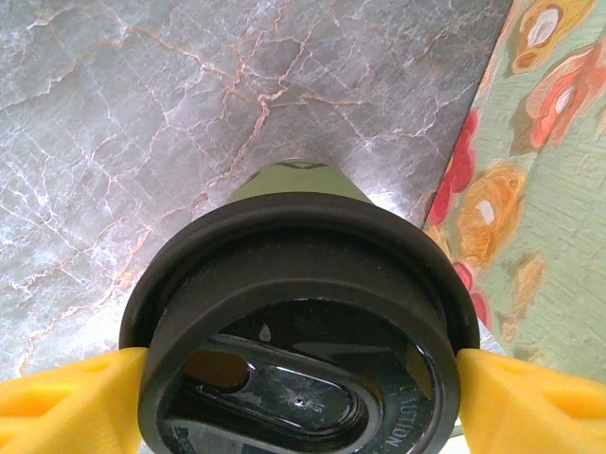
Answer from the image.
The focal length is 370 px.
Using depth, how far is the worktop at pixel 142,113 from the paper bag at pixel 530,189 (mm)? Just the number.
162

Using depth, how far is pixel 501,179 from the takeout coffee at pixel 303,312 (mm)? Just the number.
102

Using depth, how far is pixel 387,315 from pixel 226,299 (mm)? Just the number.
31

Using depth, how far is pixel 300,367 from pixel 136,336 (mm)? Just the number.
42

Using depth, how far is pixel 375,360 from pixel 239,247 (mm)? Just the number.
38

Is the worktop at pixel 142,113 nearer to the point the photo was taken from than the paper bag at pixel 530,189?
no

